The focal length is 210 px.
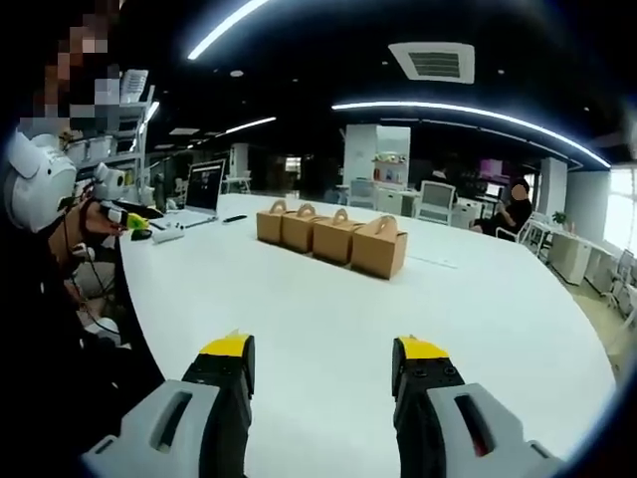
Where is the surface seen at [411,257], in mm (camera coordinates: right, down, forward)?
(240, 48, 540)

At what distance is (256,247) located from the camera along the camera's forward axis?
555mm

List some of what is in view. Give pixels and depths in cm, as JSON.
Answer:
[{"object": "table", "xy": [329, 338], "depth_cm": 25.8}]

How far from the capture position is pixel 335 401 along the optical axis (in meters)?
0.16

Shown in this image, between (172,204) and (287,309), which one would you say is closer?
(287,309)

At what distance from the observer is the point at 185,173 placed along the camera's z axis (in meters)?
4.97

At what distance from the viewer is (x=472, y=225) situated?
2199 mm

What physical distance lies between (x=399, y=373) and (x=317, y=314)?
9.24 inches

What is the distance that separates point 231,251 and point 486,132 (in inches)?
237.32

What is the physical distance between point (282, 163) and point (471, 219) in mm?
4606

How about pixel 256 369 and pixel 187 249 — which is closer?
pixel 256 369

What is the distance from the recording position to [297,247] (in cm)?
54.6

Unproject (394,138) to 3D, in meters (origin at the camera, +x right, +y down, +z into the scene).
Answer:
(1.439, -2.058, 3.749)

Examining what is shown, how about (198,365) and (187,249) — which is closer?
(198,365)

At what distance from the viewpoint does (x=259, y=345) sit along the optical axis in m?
0.23

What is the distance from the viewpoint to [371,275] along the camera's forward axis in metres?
0.44

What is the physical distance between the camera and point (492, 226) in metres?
1.76

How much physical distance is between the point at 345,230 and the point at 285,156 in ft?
17.50
